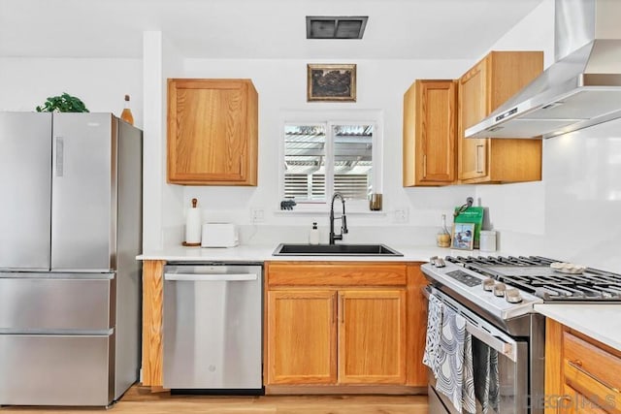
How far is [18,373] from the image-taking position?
7.54 ft

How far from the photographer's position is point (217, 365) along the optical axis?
2.41m

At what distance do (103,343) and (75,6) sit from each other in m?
2.05

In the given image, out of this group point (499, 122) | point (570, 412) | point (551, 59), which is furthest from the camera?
point (551, 59)

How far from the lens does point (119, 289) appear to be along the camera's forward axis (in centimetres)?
238

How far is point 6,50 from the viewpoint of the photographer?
304 cm

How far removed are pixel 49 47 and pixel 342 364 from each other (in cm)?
314

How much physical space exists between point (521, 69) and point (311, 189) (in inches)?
65.9

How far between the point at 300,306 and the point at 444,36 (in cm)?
211

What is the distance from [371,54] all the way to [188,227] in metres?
1.95

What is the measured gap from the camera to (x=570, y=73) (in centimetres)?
148

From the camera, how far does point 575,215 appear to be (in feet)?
6.76

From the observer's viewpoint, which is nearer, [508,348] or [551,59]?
[508,348]

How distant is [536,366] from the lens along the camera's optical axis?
55.2 inches

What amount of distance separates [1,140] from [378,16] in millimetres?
2406

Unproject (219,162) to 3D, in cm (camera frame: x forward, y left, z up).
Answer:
(275, 64, 32)

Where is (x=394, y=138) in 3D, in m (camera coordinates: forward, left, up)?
(3.18, -0.68, 0.56)

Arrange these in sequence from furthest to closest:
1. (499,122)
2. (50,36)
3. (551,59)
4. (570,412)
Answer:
(50,36) → (551,59) → (499,122) → (570,412)

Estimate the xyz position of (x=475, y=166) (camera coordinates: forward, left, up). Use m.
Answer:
(2.45, -1.04, 0.26)

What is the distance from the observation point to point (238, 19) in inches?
99.4

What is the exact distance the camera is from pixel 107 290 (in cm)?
230

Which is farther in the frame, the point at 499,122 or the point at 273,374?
the point at 273,374

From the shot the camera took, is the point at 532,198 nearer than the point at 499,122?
No
